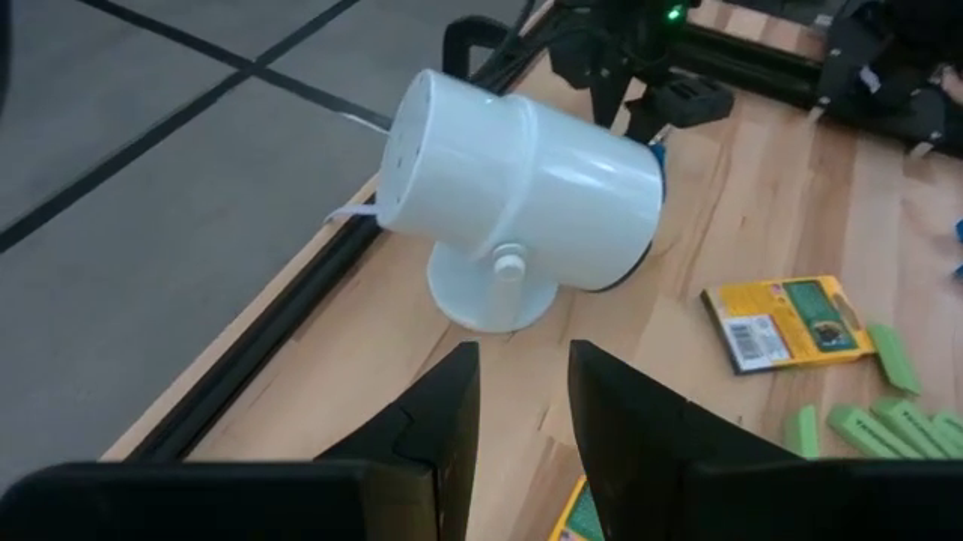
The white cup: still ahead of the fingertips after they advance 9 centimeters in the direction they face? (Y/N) Y.
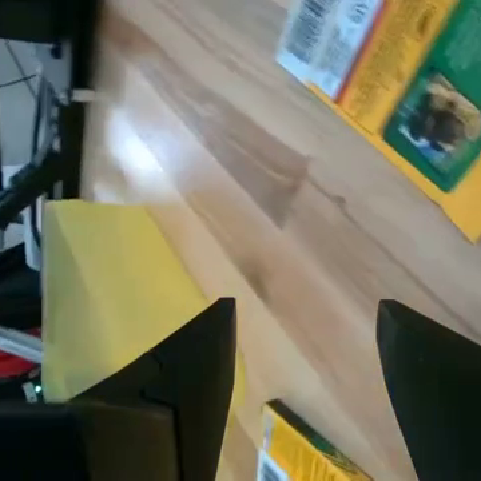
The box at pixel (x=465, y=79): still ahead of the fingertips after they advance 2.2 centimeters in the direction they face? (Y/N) Y.
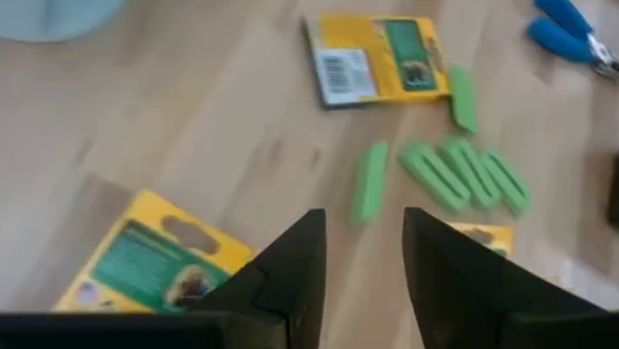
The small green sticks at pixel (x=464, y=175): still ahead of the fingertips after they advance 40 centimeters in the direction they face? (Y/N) N.
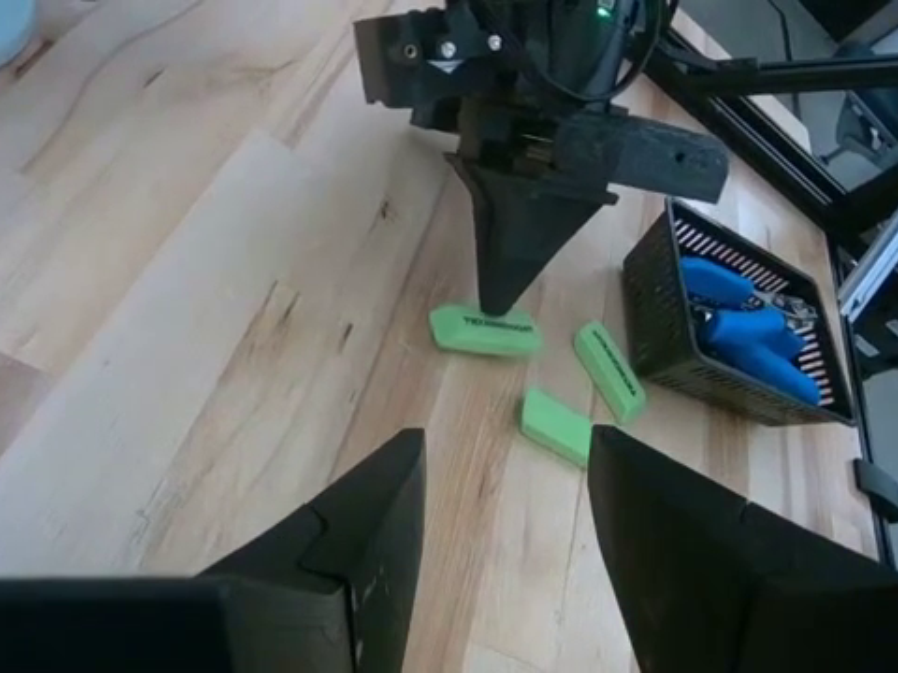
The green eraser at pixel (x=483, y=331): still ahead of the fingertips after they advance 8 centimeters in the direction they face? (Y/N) Y.
